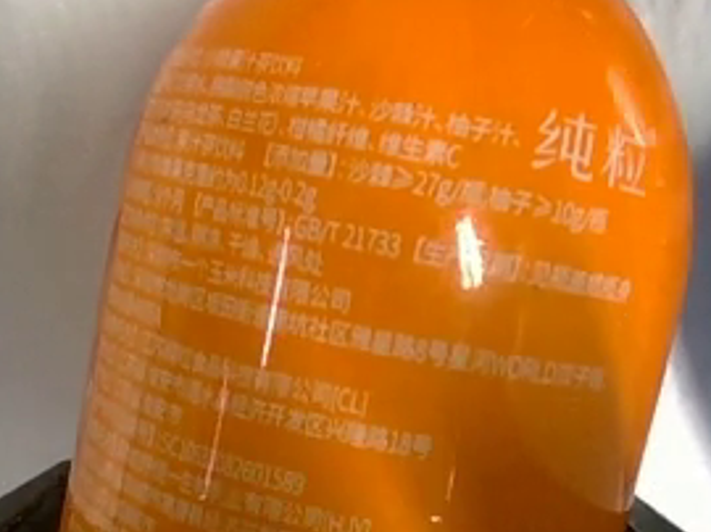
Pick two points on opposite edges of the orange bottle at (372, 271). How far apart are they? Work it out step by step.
True size ≈ 5.8 cm
Opposite edges: (118, 226), (676, 325)
Size in the image = √((676 - 118)² + (325 - 226)²) = 567 px
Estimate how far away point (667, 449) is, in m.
0.191
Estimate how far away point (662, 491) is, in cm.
19.5
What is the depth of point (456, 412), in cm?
9.1
